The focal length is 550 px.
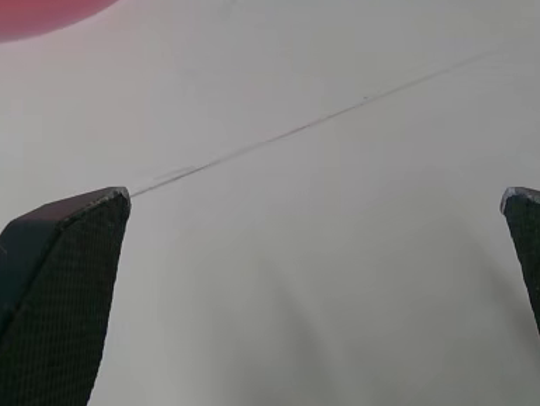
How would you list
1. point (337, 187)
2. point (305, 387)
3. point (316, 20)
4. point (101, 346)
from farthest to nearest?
1. point (316, 20)
2. point (337, 187)
3. point (305, 387)
4. point (101, 346)

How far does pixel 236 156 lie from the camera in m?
0.25

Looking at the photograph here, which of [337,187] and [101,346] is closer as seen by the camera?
[101,346]

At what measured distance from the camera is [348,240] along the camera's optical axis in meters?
0.21

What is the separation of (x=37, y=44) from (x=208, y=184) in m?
0.18

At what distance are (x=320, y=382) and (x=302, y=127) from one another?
0.12 m

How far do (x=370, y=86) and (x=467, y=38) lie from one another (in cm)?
6.6

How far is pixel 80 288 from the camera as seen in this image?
0.08m

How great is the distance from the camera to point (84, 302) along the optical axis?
0.08 meters

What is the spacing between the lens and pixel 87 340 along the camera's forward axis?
0.259 ft

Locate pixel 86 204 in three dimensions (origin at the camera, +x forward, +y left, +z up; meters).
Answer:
(0.084, 0.028, 0.000)

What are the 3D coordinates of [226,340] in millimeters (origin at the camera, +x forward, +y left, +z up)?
(190, 15, -46)

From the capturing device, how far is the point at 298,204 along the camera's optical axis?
230 mm

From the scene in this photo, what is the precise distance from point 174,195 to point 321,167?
0.07 metres

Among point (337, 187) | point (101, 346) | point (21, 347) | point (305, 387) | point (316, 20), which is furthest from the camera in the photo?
point (316, 20)

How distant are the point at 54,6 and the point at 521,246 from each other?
328 millimetres

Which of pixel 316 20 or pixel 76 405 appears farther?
pixel 316 20

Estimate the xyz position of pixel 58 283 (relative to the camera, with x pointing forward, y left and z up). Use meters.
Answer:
(0.070, 0.027, -0.010)

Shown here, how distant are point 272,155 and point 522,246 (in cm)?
16.5

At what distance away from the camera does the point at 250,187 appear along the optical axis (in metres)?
0.24

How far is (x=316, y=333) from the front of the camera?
0.19 metres

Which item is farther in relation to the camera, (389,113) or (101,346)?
(389,113)

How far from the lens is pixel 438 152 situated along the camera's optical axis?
0.793 feet
